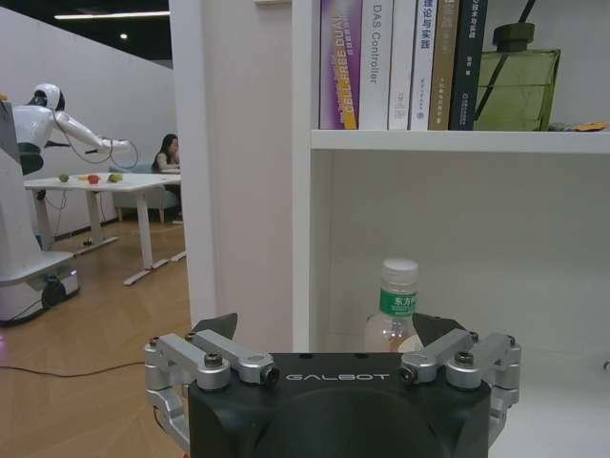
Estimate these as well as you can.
Where in the image can you see a plastic bottle? -> <391, 320>
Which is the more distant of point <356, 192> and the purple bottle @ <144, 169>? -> not found
